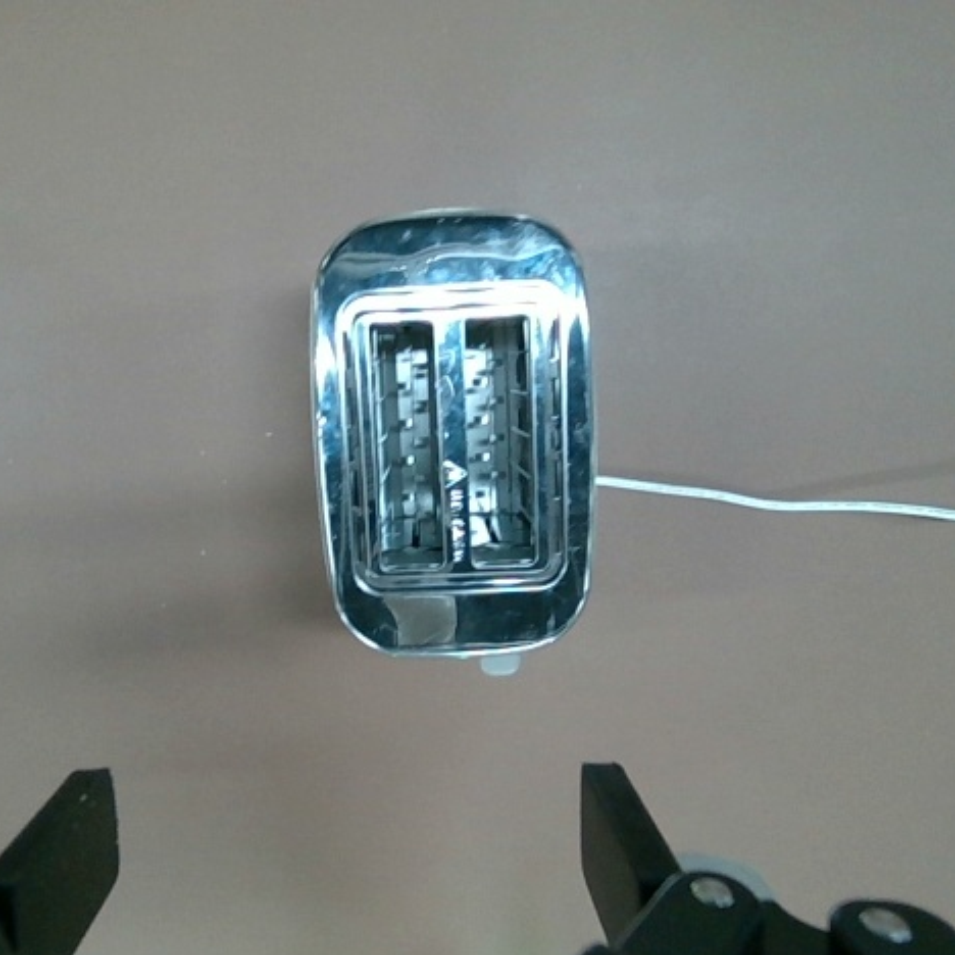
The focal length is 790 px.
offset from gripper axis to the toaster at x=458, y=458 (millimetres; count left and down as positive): (-45, -47)
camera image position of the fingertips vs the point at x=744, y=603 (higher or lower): lower
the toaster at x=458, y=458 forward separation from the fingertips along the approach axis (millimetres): 282
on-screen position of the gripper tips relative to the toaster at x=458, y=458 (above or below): below
